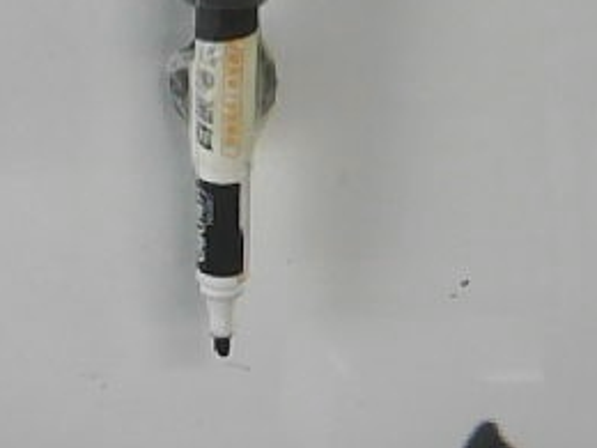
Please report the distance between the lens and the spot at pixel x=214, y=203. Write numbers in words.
Thirty centimetres.
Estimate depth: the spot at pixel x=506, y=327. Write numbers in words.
Thirty-six centimetres.
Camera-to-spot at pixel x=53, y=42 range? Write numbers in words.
Thirty centimetres.
